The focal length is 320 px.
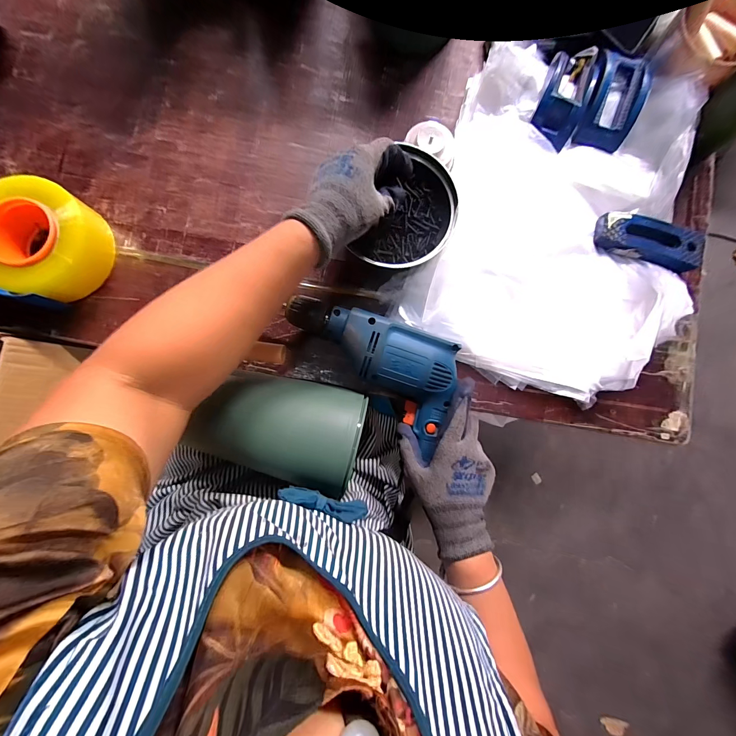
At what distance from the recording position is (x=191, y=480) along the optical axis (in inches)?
16.45

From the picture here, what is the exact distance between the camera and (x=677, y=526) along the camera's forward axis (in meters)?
1.156

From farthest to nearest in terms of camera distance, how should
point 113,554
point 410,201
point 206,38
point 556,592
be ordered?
point 556,592 > point 206,38 > point 410,201 > point 113,554

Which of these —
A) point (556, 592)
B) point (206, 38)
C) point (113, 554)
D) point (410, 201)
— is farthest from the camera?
point (556, 592)

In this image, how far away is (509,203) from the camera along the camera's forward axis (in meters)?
0.460

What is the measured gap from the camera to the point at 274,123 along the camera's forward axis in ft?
1.455

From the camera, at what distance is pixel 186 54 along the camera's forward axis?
0.449 metres

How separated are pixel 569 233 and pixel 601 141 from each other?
0.480 ft

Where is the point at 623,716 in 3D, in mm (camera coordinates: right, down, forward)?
(898, 1226, 1118)

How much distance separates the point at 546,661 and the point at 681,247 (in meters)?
1.326

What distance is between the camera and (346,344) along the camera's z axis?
1.187 feet

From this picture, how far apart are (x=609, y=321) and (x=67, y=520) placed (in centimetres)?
55.2

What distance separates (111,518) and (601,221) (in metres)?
0.601

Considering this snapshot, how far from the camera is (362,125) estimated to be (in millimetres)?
449

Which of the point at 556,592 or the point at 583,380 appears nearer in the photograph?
the point at 583,380

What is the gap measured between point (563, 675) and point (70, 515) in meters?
1.558

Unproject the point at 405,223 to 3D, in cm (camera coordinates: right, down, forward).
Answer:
(4.7, -18.3, 40.2)

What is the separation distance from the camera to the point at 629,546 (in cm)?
110.5

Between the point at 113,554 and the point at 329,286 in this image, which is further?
the point at 329,286

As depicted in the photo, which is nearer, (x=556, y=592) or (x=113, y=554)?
(x=113, y=554)

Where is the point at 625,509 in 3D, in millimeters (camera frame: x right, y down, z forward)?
(924, 510, 1141)

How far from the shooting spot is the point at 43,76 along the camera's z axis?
0.437 meters

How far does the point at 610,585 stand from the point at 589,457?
17.00 inches
